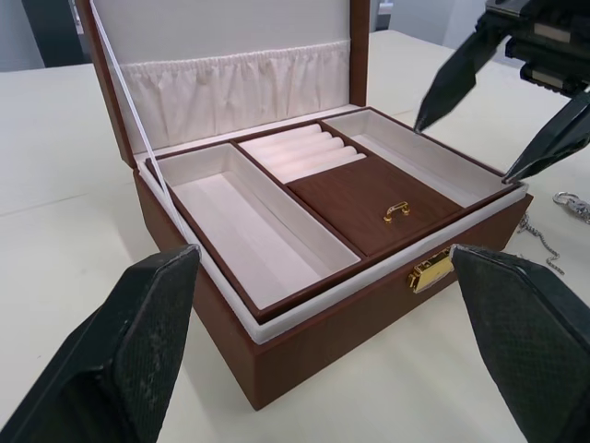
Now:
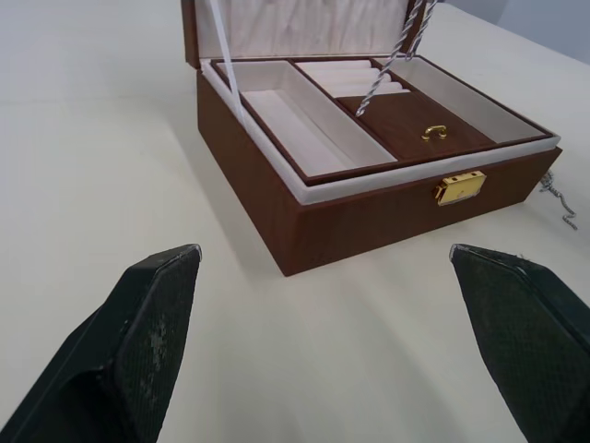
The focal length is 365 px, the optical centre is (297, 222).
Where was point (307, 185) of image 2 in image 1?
[259, 322]
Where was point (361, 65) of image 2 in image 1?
[311, 130]
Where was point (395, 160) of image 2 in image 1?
[358, 259]
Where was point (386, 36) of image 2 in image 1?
[333, 92]
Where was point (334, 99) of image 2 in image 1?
[284, 185]
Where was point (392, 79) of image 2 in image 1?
[344, 144]
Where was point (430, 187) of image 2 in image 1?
[403, 277]
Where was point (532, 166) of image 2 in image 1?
[505, 219]
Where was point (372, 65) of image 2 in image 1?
[322, 129]
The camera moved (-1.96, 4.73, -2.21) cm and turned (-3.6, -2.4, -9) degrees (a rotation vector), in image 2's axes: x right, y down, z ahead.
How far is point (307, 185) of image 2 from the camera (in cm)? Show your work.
In image 1: (259, 322)
Lens distortion: small
Corrected for the turn = (259, 322) rotated by (3.6, 2.4, 9) degrees = (262, 292)
Parallax in y = 292 − 185 = 107 px
Pixels from centre = 292 − 222 = 70 px
Depth = (focal length × move down − pixels from centre × move ahead) ÷ parallax = (365 × 4.73 − 70 × (-2.21)) ÷ 107 = (1726.45 − (-154.7)) ÷ 107 = 1881.15 ÷ 107 = 17.6 cm
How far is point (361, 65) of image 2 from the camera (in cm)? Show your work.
In image 1: (311, 130)
Lens distortion: small
Corrected for the turn = (311, 130) rotated by (3.6, 2.4, 9) degrees = (343, 110)
Parallax in y = 110 − 65 = 45 px
Pixels from centre = 110 − 222 = -112 px
Depth = (focal length × move down − pixels from centre × move ahead) ÷ parallax = (365 × 4.73 − (-112) × (-2.21)) ÷ 45 = (1726.45 − 247.52) ÷ 45 = 1478.93 ÷ 45 = 32.9 cm
